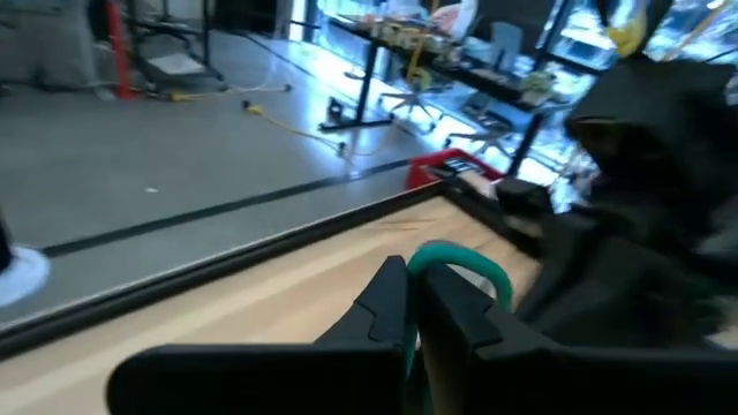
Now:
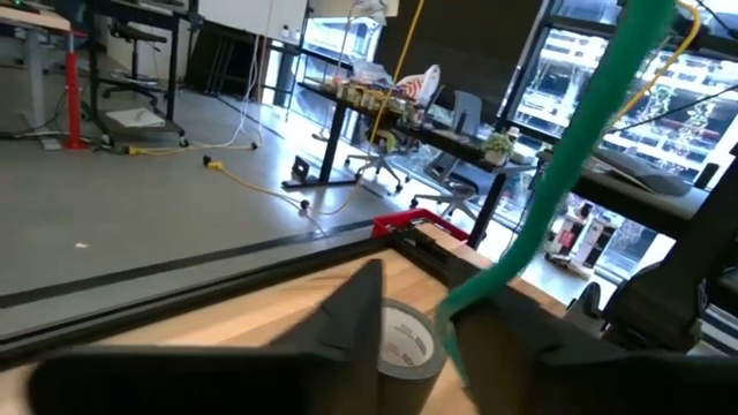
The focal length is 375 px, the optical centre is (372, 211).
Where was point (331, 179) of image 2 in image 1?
[365, 119]
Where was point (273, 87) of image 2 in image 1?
[301, 22]
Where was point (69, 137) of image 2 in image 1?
[120, 87]
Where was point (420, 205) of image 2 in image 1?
[454, 144]
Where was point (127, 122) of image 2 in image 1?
[169, 69]
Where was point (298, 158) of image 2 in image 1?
[332, 99]
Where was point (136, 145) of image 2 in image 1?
[179, 92]
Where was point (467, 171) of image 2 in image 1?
[504, 108]
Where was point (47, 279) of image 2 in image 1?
[128, 220]
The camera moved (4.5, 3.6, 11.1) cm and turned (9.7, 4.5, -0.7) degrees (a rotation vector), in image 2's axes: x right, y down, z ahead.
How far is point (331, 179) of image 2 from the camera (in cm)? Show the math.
Same point in image 1: (365, 119)
Lens distortion: small
Without the rotation = (365, 119) rotated by (-9.7, -4.5, 0.7) degrees = (337, 184)
Parallax in x = 337 - 331 = 6 px, too small to triangulate
Depth by eye ≈ 353.5 cm
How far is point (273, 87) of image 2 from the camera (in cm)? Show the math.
Same point in image 1: (301, 22)
Lens distortion: small
Without the rotation = (301, 22) rotated by (-9.7, -4.5, 0.7) degrees = (278, 93)
Parallax in y = 93 - 87 = 6 px, too small to triangulate
Depth by eye ≈ 523.7 cm
